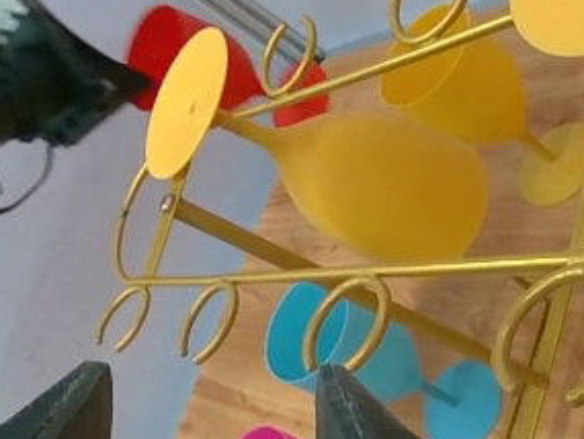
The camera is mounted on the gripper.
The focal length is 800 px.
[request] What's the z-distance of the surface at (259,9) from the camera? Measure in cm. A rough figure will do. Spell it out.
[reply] One hundred six centimetres.
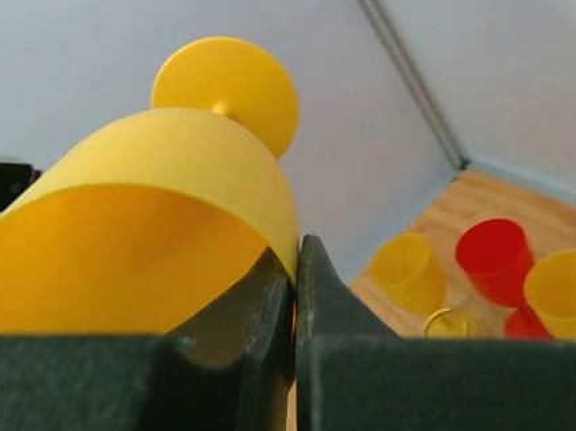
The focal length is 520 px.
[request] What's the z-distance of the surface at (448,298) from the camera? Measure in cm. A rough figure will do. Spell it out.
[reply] Seventy-eight centimetres.
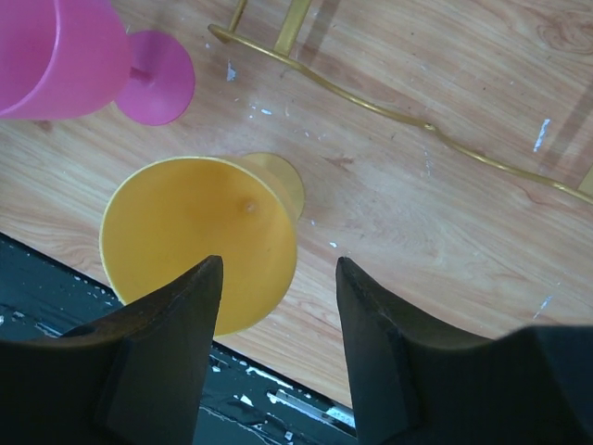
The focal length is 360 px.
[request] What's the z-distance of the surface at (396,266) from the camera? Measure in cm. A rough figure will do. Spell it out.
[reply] Thirty-one centimetres.
